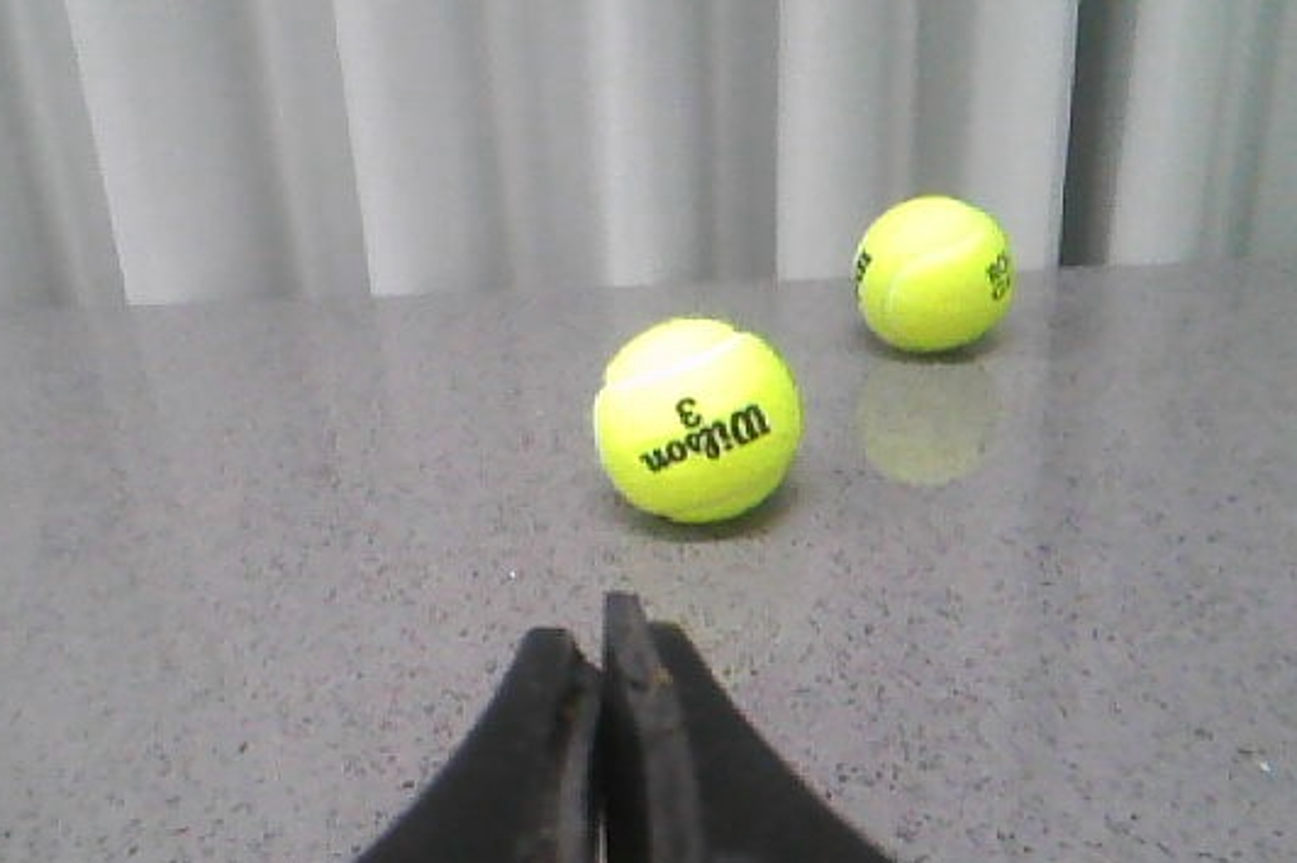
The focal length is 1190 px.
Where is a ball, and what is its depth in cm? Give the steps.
Location: (700, 401)
Endpoints: (601, 388), (793, 452)
Apparent size = √((793 − 601)² + (452 − 388)²) = 202 px
Actual size ≈ 6.8 cm
Depth = focal length × actual size ÷ apparent size = 1190 × 6.8 ÷ 202 = 40.1 cm
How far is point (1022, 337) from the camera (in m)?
0.562
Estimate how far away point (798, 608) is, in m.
0.362
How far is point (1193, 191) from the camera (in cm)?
63.9
